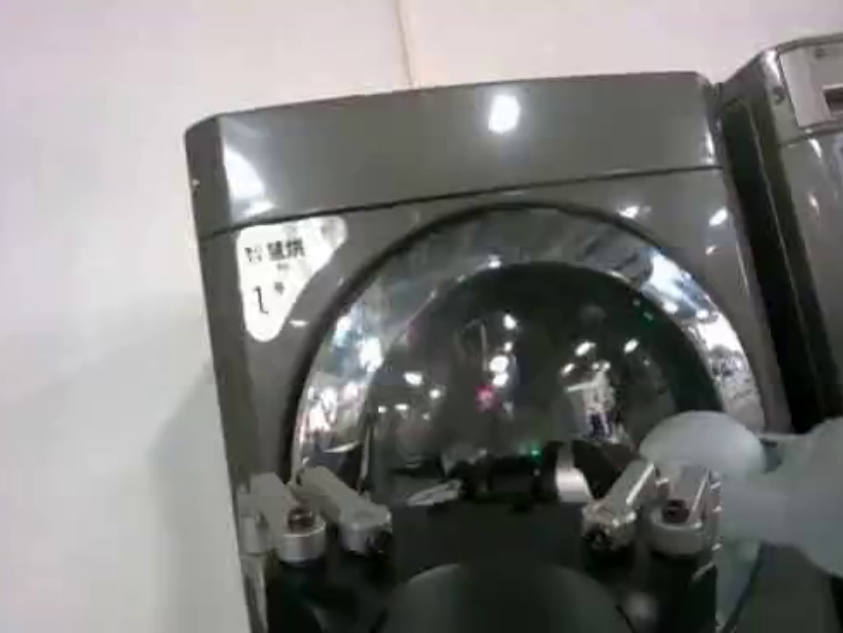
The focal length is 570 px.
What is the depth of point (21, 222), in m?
1.241
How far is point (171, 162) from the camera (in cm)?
131.0
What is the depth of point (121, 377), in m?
1.228
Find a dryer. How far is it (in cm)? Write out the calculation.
Pixel: (479, 282)
Endpoints: (213, 339), (736, 219)
Size in pixels = sqrt((736 - 213)^2 + (339 - 219)^2) = 537 px
True size: about 63.2 cm
Distance from the camera = focal length * true size / size in pixels = 570 * 63.2 / 537 = 67.1 cm
